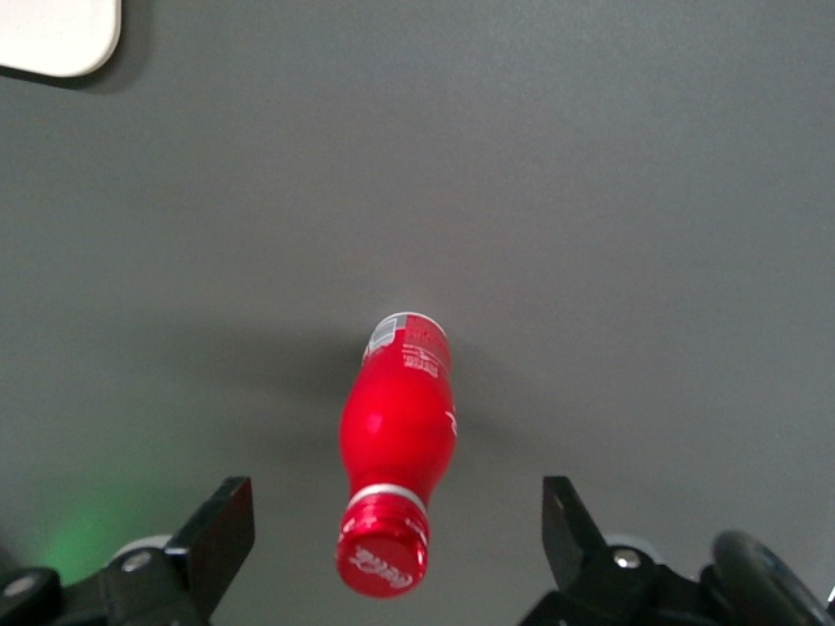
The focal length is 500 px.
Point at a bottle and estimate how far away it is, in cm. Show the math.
Position in the image: (398, 431)
Endpoints: (341, 453), (451, 456)
Span in the image = √((451 - 341)² + (456 - 453)²) = 110 px
Actual span ≈ 4.5 cm
Distance from the camera = focal length · actual span / span in the image = 500 · 4.5 / 110 = 20.5 cm
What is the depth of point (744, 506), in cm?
37.4
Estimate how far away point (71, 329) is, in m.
0.33
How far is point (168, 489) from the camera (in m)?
0.36
